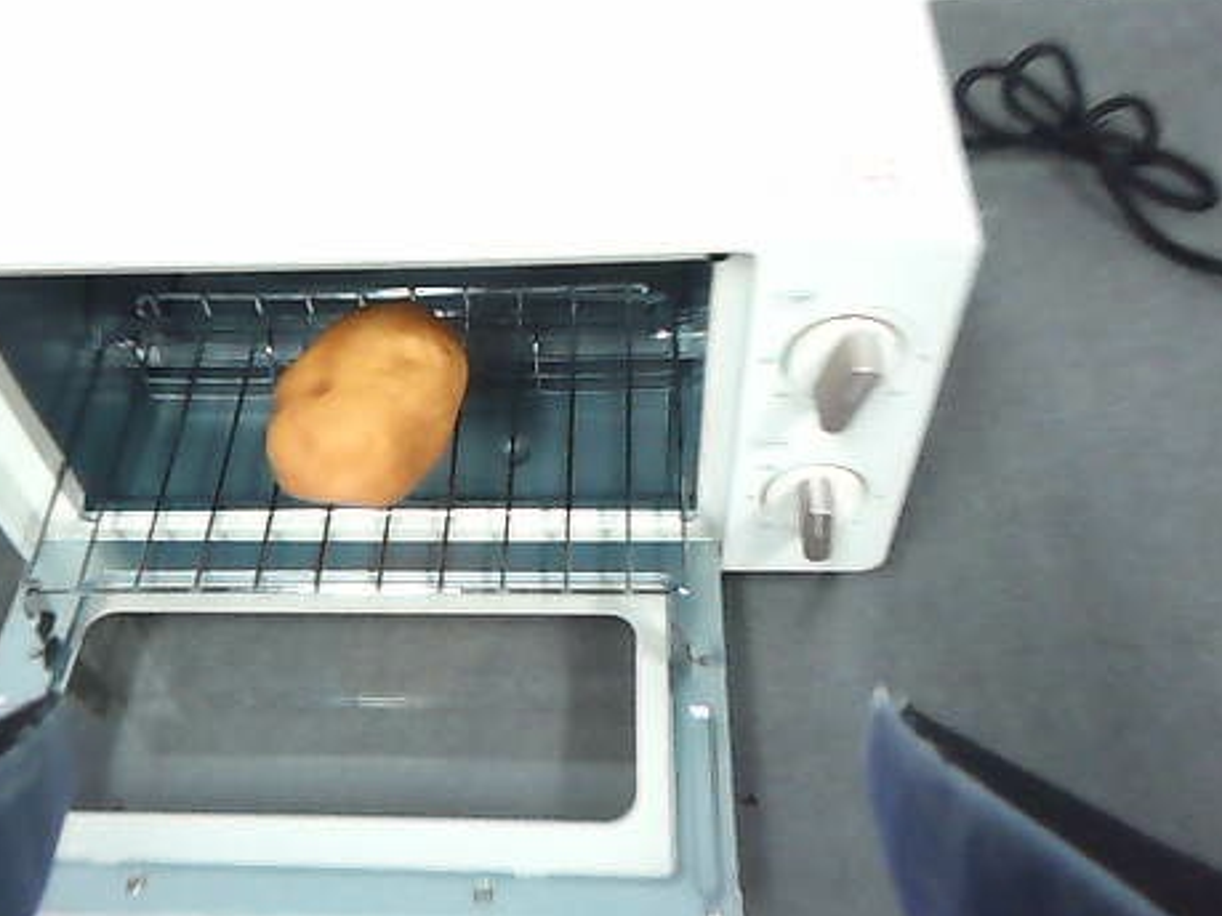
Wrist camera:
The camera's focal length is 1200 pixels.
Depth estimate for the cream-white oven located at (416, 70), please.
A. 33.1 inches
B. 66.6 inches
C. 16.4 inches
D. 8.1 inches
C.
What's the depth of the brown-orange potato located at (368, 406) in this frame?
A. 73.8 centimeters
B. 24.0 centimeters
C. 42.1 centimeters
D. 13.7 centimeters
C.
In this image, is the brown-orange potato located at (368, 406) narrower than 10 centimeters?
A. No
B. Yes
B.
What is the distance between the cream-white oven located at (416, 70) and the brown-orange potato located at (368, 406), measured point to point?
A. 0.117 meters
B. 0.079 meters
A.
